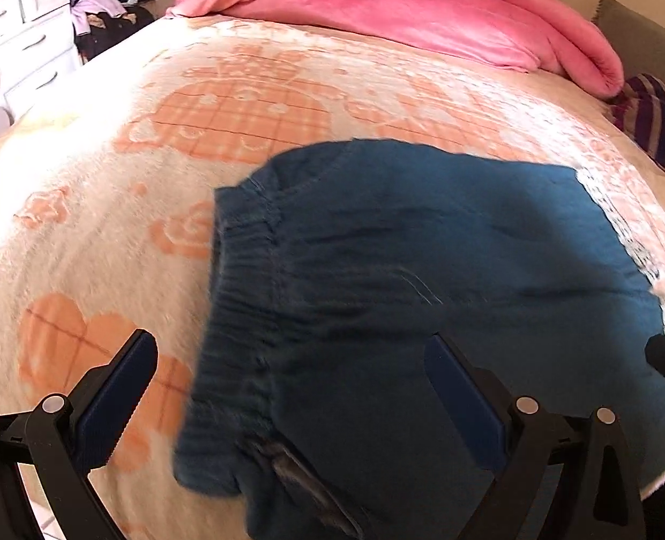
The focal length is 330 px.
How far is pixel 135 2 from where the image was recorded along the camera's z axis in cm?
114.9

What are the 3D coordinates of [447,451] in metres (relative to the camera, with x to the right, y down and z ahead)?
(0.066, 0.101, 0.155)

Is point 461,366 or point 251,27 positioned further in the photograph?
point 251,27

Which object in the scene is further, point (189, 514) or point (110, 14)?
point (110, 14)

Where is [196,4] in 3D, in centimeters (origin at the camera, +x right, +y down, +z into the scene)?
(-33.7, -70.2, 59.9)

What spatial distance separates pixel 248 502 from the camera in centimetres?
11.1

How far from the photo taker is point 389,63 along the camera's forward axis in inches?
19.55

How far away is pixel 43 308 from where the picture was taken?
162 mm

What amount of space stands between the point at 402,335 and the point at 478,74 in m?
0.66

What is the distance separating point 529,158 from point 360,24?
0.52m

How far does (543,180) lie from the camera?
0.34m

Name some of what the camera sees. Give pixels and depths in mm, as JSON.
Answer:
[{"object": "orange-and-cream patterned blanket", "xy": [81, 211], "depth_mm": 218}, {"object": "pink duvet", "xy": [381, 8], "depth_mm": 587}]

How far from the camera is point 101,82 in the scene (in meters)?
0.37

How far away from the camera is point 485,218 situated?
266mm

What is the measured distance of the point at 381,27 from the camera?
61.2 centimetres

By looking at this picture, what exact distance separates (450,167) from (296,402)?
10.06 inches

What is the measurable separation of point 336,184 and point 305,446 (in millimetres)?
183

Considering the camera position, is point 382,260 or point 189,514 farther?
point 382,260
